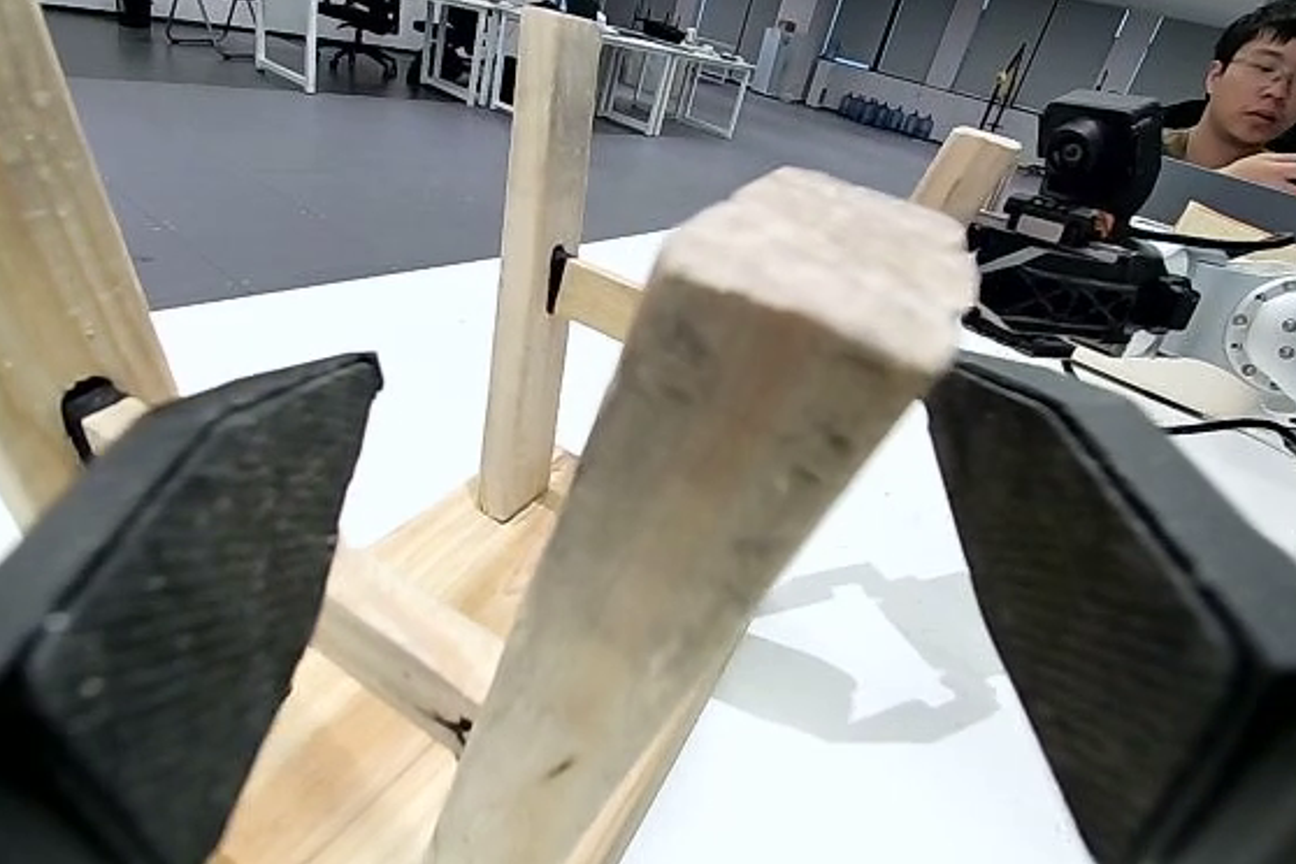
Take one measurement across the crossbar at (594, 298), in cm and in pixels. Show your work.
True size ≈ 2.4 cm
Opposite edges: (584, 325), (607, 269)
Size in the image = √((607 - 584)² + (325 - 269)²) = 61 px
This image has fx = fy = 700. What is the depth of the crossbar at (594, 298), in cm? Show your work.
Depth = focal length × true size / size in the image = 700 × 2.4 / 61 = 27.5 cm
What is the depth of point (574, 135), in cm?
24.2
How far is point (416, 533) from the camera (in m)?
0.306
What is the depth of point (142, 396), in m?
0.141
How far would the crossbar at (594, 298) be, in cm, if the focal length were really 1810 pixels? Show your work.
Depth = focal length × true size / size in the image = 1810 × 2.4 / 61 = 71.2 cm
